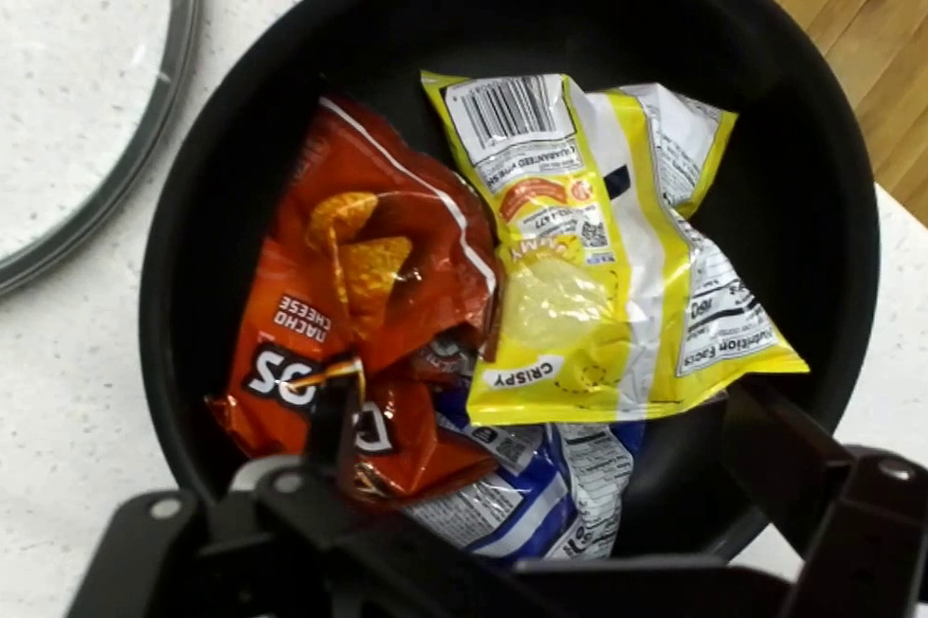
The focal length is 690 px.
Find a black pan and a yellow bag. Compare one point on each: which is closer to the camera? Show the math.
Black pan: pixel (788, 216), depth ≈ 29.0 cm
Yellow bag: pixel (636, 325), depth ≈ 21.6 cm
Comparison: 21.6 < 29.0
Closer: yellow bag
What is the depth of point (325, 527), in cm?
9.9
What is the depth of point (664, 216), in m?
0.23
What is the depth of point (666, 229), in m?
0.22
